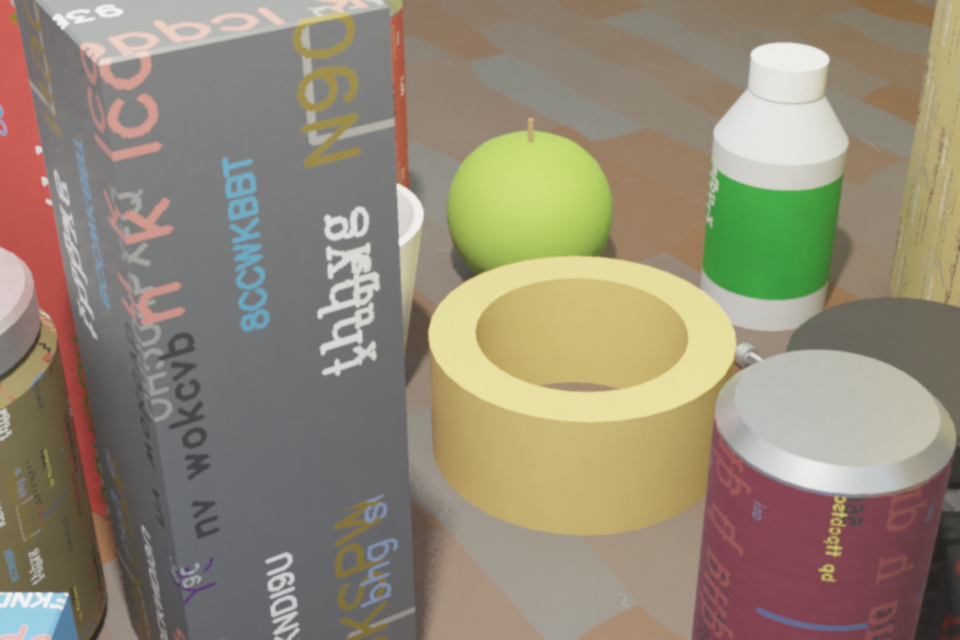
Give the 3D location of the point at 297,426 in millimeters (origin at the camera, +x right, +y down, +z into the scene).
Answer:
(-46, 27, 350)

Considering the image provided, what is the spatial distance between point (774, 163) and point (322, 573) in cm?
26.6

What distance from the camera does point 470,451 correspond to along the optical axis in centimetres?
48.2

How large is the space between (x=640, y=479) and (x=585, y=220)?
5.81 inches

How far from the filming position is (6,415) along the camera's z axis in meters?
0.372

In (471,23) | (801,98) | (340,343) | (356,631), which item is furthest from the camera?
(471,23)

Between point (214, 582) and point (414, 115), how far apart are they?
1.506ft

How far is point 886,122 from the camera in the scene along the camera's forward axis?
76.8 centimetres

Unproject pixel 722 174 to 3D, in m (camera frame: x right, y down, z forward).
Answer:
(0.098, -0.059, 0.567)

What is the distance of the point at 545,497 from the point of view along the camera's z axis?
1.552ft

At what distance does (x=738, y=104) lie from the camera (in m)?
0.564

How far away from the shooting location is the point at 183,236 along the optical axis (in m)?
0.308

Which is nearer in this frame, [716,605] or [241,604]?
[716,605]

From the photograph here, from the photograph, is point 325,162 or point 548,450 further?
point 548,450

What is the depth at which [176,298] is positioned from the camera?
31.5 cm

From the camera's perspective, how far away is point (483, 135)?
75.7cm

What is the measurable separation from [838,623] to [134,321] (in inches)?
6.77

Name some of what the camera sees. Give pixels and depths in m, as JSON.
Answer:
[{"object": "bottle", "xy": [775, 193], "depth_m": 0.555}]
